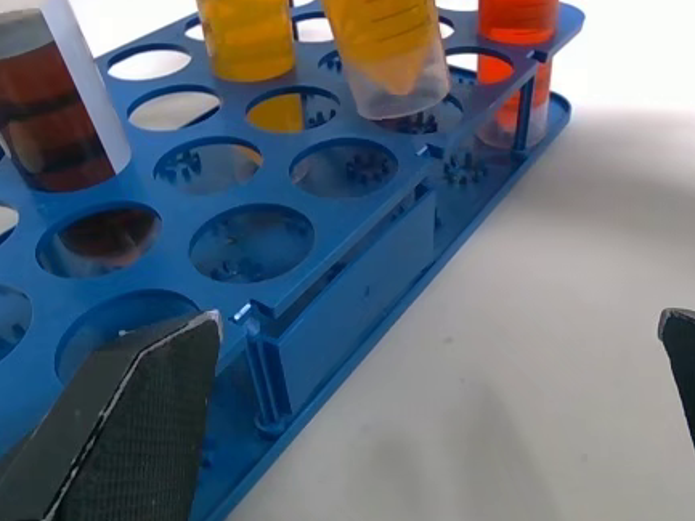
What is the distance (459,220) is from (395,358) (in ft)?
0.194

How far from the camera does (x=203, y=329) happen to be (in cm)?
9.3

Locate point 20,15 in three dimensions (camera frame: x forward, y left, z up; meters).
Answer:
(0.139, 0.069, 0.052)

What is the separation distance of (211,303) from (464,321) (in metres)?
0.082

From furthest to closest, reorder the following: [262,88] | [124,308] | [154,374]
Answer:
[262,88] → [124,308] → [154,374]

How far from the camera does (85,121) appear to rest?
0.159m

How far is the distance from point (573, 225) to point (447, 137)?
0.065m

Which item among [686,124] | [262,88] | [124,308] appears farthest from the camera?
[686,124]

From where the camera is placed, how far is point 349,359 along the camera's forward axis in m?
0.169

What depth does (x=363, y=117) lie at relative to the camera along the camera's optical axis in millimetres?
186

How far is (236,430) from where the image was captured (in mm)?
157

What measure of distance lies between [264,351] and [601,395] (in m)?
0.089

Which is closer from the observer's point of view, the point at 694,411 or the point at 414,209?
the point at 694,411

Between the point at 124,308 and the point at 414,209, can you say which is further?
the point at 414,209

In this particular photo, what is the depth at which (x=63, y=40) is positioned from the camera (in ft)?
0.482

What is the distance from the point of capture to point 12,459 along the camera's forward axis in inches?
2.46

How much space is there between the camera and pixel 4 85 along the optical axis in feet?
0.478

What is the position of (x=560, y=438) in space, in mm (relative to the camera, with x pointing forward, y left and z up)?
(153, -52, -44)

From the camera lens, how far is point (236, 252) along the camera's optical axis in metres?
0.154

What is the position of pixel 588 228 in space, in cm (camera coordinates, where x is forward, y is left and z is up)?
(21.2, -8.1, 1.1)

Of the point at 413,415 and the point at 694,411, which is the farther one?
the point at 413,415

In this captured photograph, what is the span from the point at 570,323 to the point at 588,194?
0.065 metres
